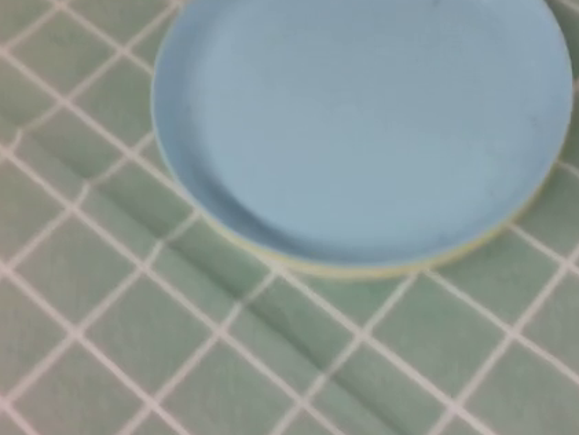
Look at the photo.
Input: Find the depth of the blue plate at (365, 88). Use m. Format: JSON
Output: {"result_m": 0.395}
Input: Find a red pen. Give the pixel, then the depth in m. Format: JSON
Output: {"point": null, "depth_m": null}
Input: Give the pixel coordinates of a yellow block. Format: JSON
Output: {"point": null}
